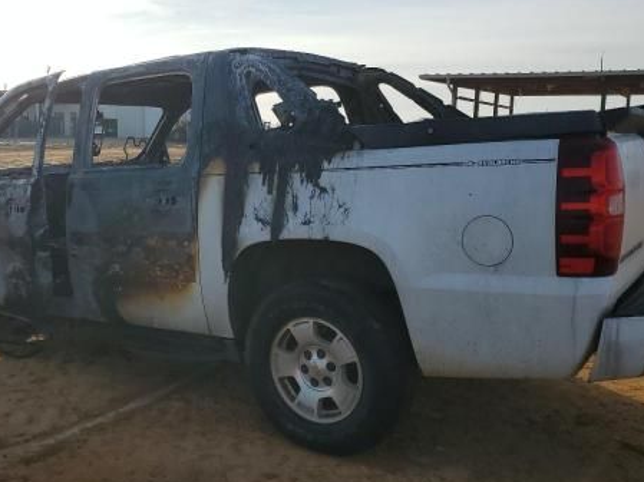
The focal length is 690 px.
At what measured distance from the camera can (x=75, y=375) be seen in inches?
180

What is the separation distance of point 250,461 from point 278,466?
16cm

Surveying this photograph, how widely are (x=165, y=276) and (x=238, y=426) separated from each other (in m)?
0.93

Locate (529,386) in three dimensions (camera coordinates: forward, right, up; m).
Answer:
(4.47, 1.32, -0.93)

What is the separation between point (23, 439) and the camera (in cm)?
358

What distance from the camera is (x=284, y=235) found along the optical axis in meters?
3.34

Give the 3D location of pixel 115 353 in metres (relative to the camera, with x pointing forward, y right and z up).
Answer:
(5.05, -1.54, -0.84)

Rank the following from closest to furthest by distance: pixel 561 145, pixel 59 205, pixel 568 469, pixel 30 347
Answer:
pixel 561 145 → pixel 568 469 → pixel 59 205 → pixel 30 347

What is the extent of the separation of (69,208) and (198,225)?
1.09 metres

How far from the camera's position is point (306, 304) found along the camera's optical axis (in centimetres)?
332

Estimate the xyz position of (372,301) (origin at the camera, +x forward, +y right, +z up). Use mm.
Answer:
(3261, 235, -288)

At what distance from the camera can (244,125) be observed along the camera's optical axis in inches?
140

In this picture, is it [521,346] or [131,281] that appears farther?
[131,281]

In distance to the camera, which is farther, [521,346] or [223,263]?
[223,263]

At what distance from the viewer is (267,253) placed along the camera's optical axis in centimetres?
356

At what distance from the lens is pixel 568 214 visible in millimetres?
2720

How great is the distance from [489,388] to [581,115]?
2.24 meters

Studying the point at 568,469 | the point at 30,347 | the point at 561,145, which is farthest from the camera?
the point at 30,347

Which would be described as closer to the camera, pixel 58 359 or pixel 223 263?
pixel 223 263

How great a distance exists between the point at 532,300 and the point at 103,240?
2475 mm

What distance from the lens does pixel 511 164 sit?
2.80 m

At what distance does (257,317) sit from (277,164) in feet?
2.57

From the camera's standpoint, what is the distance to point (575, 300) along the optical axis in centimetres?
276
